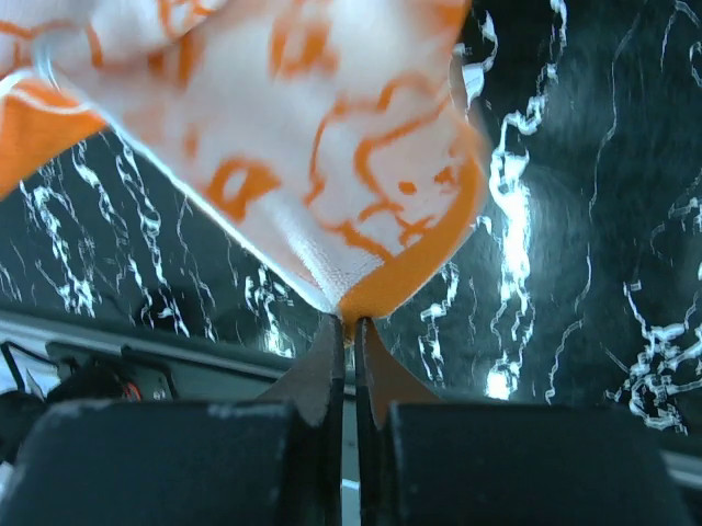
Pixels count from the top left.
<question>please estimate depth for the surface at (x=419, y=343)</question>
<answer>The surface at (x=419, y=343) sits about 375mm away.</answer>
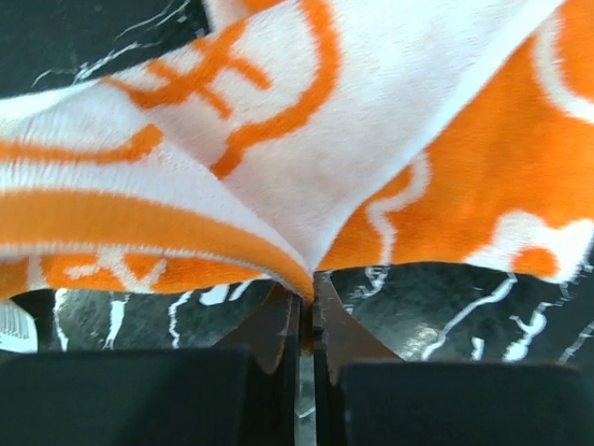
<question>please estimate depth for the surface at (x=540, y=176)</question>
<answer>The surface at (x=540, y=176) sits about 138mm away.</answer>
